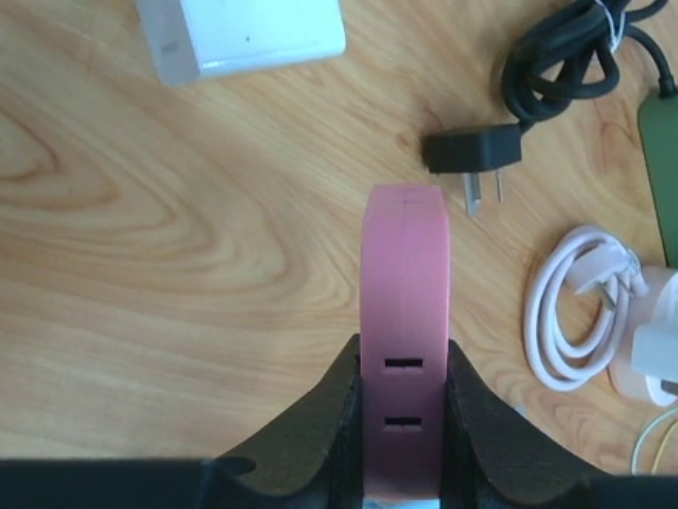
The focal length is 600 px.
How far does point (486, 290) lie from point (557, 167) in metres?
0.091

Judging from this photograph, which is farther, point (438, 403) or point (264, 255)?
point (264, 255)

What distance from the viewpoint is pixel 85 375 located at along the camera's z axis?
0.191 meters

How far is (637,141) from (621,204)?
47mm

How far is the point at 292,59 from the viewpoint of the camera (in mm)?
193

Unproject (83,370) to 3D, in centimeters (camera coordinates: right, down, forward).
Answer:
(-7.7, 3.5, 19.0)

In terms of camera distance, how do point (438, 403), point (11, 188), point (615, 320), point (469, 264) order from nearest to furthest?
point (438, 403)
point (11, 188)
point (469, 264)
point (615, 320)

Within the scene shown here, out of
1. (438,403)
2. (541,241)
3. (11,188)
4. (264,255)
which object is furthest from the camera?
(541,241)

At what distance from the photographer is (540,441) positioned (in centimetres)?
8.4

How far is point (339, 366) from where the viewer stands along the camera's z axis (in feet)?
0.408

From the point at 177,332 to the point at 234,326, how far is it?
2.1cm

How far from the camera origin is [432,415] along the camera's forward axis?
112 mm

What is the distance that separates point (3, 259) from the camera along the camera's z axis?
175mm

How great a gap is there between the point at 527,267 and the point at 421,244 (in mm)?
238

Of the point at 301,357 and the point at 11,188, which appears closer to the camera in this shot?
the point at 11,188

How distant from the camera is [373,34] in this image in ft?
0.811

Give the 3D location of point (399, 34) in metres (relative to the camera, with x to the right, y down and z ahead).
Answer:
(0.026, -0.093, 0.255)

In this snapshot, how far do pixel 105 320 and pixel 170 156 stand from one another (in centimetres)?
5.5

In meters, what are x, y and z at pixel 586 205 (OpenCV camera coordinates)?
(0.155, -0.031, 0.364)

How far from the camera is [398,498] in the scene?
117 mm

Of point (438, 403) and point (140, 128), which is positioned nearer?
point (438, 403)

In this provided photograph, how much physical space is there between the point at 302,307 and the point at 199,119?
0.079 metres

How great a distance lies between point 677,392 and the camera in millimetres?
389
